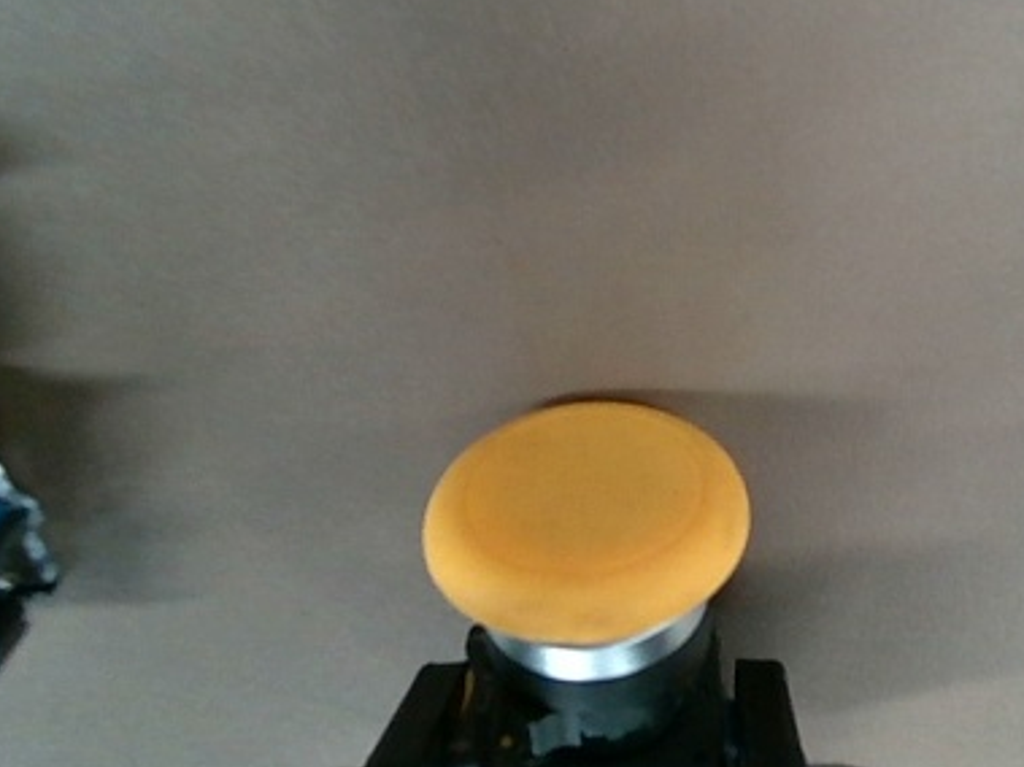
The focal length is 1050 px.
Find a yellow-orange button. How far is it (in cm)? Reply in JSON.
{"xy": [590, 522], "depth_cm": 12.3}
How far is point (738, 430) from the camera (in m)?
0.144
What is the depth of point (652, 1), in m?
0.115
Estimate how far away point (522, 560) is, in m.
0.119
